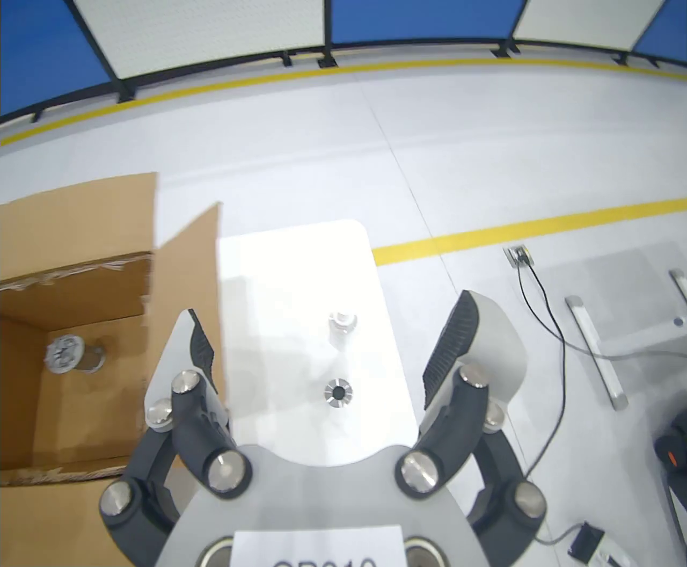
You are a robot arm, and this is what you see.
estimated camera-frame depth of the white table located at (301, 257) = 1.6 feet.
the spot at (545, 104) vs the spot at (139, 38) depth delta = 1.0 feet.
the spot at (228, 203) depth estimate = 4.4 feet.
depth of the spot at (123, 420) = 1.2 feet.
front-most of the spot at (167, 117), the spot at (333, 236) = The spot at (333, 236).
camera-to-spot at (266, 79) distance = 6.0 feet.
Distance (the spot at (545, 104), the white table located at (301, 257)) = 8.2 feet.
